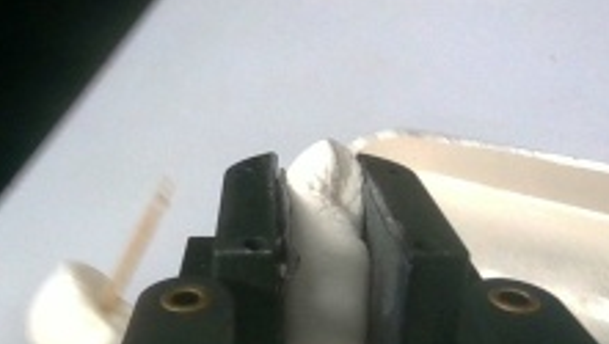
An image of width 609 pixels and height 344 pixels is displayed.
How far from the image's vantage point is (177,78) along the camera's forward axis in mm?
409

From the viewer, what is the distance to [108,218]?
1.154ft

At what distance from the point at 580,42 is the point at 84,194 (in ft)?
0.970

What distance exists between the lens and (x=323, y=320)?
9.2 centimetres

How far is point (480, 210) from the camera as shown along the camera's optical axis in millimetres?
228

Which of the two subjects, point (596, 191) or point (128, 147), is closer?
point (596, 191)

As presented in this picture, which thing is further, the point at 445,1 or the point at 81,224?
the point at 81,224

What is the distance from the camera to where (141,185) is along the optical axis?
0.354 meters

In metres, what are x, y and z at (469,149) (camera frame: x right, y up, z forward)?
(0.061, 0.008, 0.227)

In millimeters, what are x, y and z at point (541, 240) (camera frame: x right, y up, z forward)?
(80, -23, 209)

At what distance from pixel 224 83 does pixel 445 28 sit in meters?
0.140

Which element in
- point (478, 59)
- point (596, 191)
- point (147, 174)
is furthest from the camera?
point (147, 174)

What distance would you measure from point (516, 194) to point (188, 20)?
307mm

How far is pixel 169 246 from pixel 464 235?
0.154 m

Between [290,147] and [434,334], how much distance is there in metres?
0.232

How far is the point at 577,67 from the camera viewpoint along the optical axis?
247mm

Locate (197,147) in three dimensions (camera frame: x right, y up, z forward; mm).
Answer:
(-64, 15, 348)

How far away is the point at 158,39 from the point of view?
0.461 m

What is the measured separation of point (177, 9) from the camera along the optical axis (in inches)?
18.67

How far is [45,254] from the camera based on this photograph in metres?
0.366

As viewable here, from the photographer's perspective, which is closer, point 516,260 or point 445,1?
point 516,260

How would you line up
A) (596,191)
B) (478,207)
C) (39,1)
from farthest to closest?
(39,1) → (478,207) → (596,191)

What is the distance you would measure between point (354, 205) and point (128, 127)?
1.098 feet
